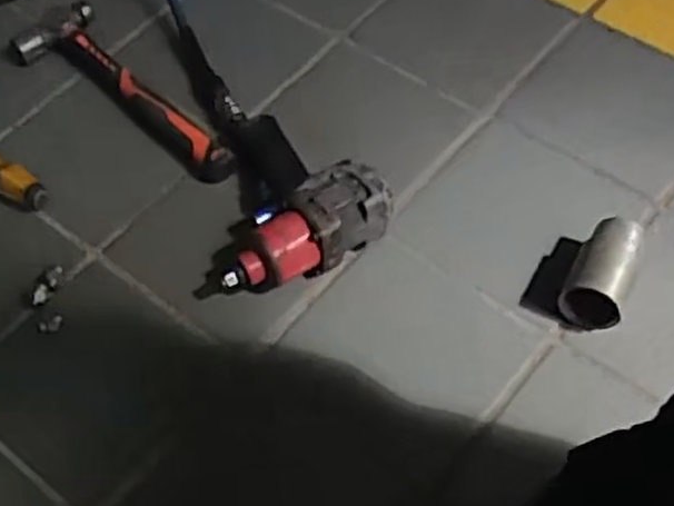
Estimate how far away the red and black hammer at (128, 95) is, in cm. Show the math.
Opposite edges: (20, 33), (234, 170)
Physical size across the line of sight ≈ 29.5 cm
Size in the image = √((234 − 20)² + (170 − 33)²) = 254 px
Focal length ≈ 810 px
Depth = focal length × physical size / size in the image = 810 × 29.5 / 254 = 94.1 cm
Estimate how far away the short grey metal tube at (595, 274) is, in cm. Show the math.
Opposite edges: (616, 216), (582, 332)
Physical size across the line of sight ≈ 11.6 cm
Size in the image = √((616 − 582)² + (332 − 216)²) = 121 px
Depth = focal length × physical size / size in the image = 810 × 11.6 / 121 = 77.7 cm
